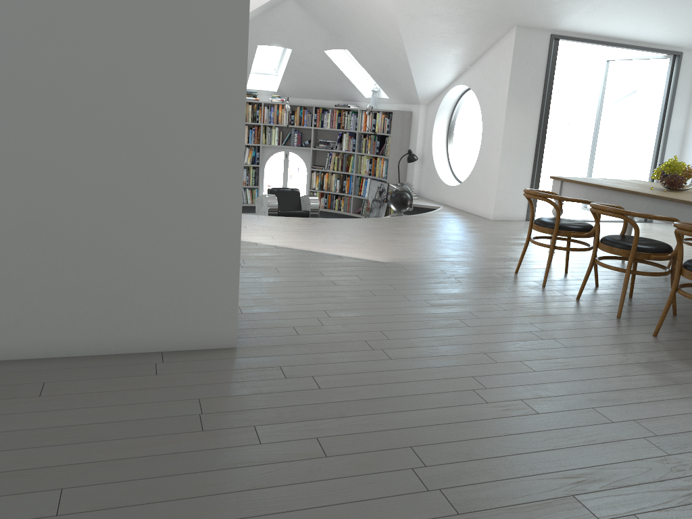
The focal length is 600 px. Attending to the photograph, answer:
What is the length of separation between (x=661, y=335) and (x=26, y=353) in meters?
3.56

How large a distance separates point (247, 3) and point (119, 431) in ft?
6.19

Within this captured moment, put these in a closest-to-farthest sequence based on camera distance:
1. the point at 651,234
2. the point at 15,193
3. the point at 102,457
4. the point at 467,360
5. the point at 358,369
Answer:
the point at 102,457 → the point at 15,193 → the point at 358,369 → the point at 467,360 → the point at 651,234

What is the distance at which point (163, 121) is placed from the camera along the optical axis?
8.88 feet

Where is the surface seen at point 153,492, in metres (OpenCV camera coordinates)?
(-0.60, 0.78, 1.86)

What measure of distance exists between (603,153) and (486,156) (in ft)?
72.6

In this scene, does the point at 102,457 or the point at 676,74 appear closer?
the point at 102,457

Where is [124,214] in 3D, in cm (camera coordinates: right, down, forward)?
(-101, -12, 274)

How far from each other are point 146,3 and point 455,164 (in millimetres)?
21278

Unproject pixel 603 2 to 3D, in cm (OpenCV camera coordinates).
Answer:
(302, -281, 703)

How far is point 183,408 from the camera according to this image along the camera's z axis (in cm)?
240

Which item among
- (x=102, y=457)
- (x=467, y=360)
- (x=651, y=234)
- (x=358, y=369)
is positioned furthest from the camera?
(x=651, y=234)

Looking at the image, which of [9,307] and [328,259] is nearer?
[9,307]

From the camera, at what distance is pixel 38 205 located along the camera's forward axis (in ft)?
8.58

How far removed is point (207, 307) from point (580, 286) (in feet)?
10.4

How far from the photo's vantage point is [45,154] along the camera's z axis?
8.47 ft

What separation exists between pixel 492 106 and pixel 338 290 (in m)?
4.73

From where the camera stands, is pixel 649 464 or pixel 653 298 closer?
pixel 649 464

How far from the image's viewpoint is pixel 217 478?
1.96 m

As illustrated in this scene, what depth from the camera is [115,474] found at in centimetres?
194

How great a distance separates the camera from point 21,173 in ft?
8.43

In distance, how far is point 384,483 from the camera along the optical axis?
2.00 m

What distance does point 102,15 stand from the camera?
254 cm
